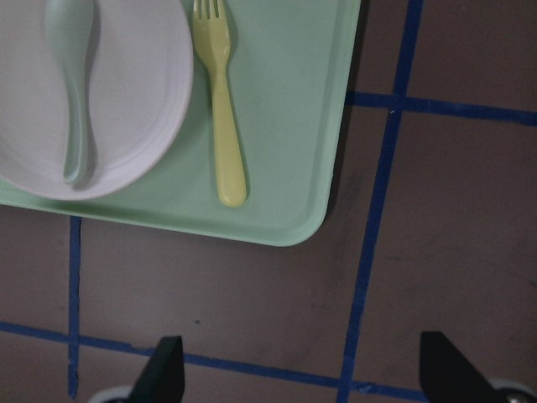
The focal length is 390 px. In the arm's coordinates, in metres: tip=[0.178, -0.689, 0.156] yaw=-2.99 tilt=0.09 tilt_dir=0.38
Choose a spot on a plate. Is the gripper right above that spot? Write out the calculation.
Plate: pixel (140, 63)
Where the gripper would land: (304, 251)
Gap right in the picture ≈ -0.119 m
Gap up in the picture ≈ 0.147 m
Picture right, in the arm's axes = (cos(yaw), sin(yaw)) = (cos(-2.99), sin(-2.99)) = (-0.989, -0.151)
Picture up, in the arm's axes = (-sin(yaw), cos(yaw)) = (0.151, -0.989)
Move = gap right · picture right + gap up · picture up = -0.119 · (-0.989, -0.151) + 0.147 · (0.151, -0.989) = (0.140, -0.127) m
Goal = tip + move = (0.178, -0.689) + (0.140, -0.127) = (0.318, -0.816) m
Length of the move = √(0.140² + (-0.127)²) = 0.189 m
Lined up (within 0.02 m)? 0.189 ≥ 0.02, so no
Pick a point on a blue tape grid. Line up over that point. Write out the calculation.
Blue tape grid: pixel (398, 102)
Where the gripper would land: (304, 251)
Gap right in the picture ≈ 0.069 m
Gap up in the picture ≈ 0.111 m
Picture right, in the arm's axes = (cos(yaw), sin(yaw)) = (cos(-2.99), sin(-2.99)) = (-0.989, -0.151)
Picture up, in the arm's axes = (-sin(yaw), cos(yaw)) = (0.151, -0.989)
Move = gap right · picture right + gap up · picture up = 0.069 · (-0.989, -0.151) + 0.111 · (0.151, -0.989) = (-0.051, -0.120) m
Goal = tip + move = (0.178, -0.689) + (-0.051, -0.120) = (0.127, -0.809) m
Length of the move = √((-0.051)² + (-0.120)²) = 0.130 m
Lined up already (within 0.02 m)? 0.130 ≥ 0.02, so no
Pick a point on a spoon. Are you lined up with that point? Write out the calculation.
Spoon: pixel (68, 17)
Where the gripper would land: (304, 251)
Gap right in the picture ≈ -0.162 m
Gap up in the picture ≈ 0.177 m
Picture right, in the arm's axes = (cos(yaw), sin(yaw)) = (cos(-2.99), sin(-2.99)) = (-0.989, -0.151)
Picture up, in the arm's axes = (-sin(yaw), cos(yaw)) = (0.151, -0.989)
Move = gap right · picture right + gap up · picture up = -0.162 · (-0.989, -0.151) + 0.177 · (0.151, -0.989) = (0.187, -0.151) m
Goal = tip + move = (0.178, -0.689) + (0.187, -0.151) = (0.365, -0.840) m
Length of the move = √(0.187² + (-0.151)²) = 0.240 m
Lined up (within 0.02 m)? 0.240 ≥ 0.02, so no
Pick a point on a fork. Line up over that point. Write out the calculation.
Fork: pixel (210, 20)
Where the gripper would land: (304, 251)
Gap right in the picture ≈ -0.065 m
Gap up in the picture ≈ 0.173 m
Picture right, in the arm's axes = (cos(yaw), sin(yaw)) = (cos(-2.99), sin(-2.99)) = (-0.989, -0.151)
Picture up, in the arm's axes = (-sin(yaw), cos(yaw)) = (0.151, -0.989)
Move = gap right · picture right + gap up · picture up = -0.065 · (-0.989, -0.151) + 0.173 · (0.151, -0.989) = (0.090, -0.161) m
Goal = tip + move = (0.178, -0.689) + (0.090, -0.161) = (0.268, -0.850) m
Length of the move = √(0.090² + (-0.161)²) = 0.184 m
Lined up already (within 0.02 m)? 0.184 ≥ 0.02, so no
